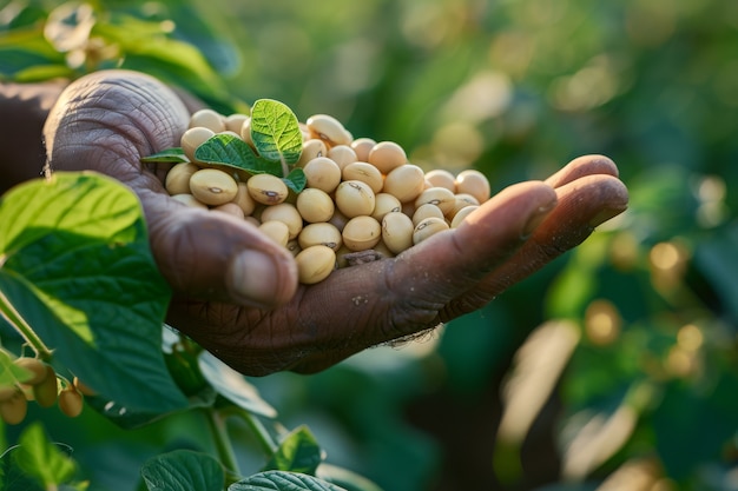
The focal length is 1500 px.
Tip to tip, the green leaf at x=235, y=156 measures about 2.4 cm.
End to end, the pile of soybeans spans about 8.7 cm.
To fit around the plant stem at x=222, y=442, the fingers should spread 0.4 cm.
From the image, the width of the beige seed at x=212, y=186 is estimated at 1.0 cm.
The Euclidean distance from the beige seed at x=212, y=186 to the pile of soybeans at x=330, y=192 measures 4.1 cm.
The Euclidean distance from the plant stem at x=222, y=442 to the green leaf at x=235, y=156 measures 8.6 cm.
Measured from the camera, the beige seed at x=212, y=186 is 40.7 cm away.
